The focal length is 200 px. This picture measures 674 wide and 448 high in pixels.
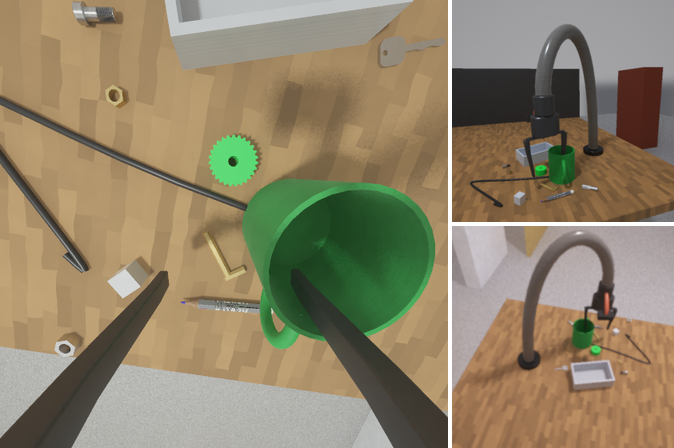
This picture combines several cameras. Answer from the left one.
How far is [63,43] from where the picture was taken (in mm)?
156

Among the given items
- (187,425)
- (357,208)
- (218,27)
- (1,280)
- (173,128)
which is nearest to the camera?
(218,27)

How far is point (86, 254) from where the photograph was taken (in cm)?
19.7

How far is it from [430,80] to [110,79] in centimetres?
26.3

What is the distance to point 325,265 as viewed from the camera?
0.175 meters

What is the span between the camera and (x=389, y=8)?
123 mm

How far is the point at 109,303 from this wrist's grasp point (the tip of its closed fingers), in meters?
0.145

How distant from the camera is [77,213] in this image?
0.613 feet

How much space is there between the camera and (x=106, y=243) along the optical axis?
19.4cm

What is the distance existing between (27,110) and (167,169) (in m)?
0.117

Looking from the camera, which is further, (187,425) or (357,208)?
(187,425)

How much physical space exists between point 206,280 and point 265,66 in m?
0.197

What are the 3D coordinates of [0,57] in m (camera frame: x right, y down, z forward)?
(-0.174, -0.130, 0.157)

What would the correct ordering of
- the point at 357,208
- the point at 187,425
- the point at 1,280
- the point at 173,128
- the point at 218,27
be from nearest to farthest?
the point at 218,27
the point at 357,208
the point at 173,128
the point at 1,280
the point at 187,425

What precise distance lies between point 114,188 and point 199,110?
10.2 centimetres

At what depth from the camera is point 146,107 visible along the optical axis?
6.58 inches

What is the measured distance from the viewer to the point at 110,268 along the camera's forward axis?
0.201 metres

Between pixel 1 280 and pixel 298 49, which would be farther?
pixel 1 280

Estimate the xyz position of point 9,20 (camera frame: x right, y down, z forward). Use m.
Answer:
(-0.161, -0.153, 0.151)

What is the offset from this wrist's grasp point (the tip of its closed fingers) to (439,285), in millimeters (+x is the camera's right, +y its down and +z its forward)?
(225, 26, 65)

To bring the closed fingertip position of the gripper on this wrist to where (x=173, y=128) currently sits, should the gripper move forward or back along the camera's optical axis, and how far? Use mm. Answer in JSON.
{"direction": "forward", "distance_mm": 23}

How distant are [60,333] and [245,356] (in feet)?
0.670

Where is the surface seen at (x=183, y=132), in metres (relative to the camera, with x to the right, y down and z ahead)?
(-0.035, -0.078, 0.172)

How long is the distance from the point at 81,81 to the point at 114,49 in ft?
0.121

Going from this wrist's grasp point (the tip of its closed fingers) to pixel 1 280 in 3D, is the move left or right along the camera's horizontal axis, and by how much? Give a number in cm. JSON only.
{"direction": "left", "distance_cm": 22.7}

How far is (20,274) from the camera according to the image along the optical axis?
0.657ft
